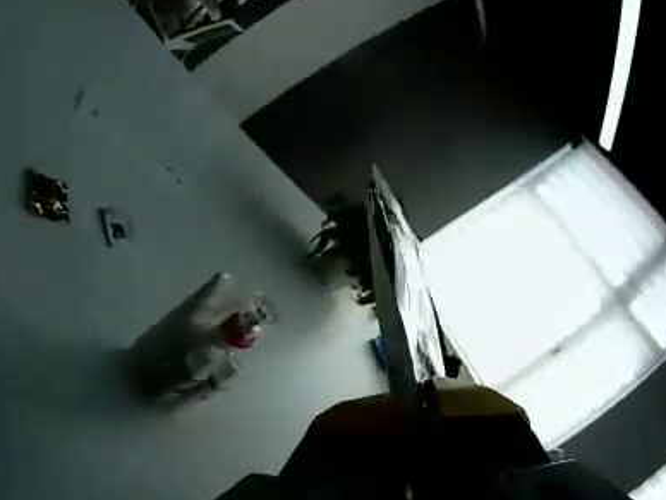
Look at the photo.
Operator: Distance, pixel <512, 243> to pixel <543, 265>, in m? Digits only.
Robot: 0.28
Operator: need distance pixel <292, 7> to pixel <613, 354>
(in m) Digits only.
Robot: 3.41
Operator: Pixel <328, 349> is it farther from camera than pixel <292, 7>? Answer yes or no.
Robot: no
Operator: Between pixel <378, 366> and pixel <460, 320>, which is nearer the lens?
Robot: pixel <378, 366>
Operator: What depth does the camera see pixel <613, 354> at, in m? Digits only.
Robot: 1.75
